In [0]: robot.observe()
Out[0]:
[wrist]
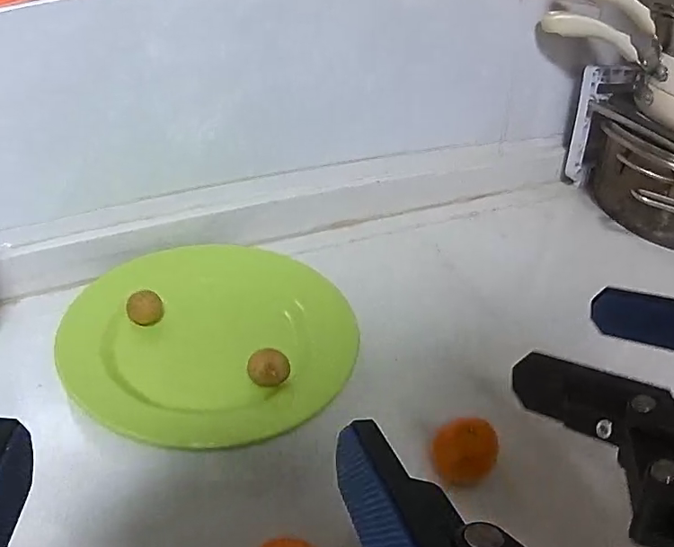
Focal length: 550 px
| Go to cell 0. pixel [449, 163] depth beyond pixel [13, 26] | 11.2 inches |
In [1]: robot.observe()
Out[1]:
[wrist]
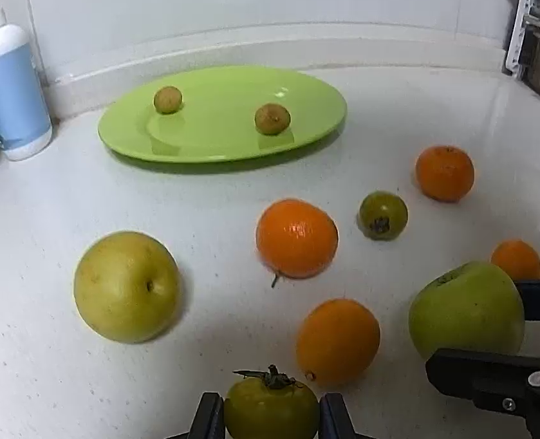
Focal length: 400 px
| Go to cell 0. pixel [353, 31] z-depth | 18.6 inches |
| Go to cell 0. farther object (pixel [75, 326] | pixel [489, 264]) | pixel [489, 264] |
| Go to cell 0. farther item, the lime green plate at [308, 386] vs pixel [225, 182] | pixel [225, 182] |
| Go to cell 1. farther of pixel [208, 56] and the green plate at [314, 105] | pixel [208, 56] |
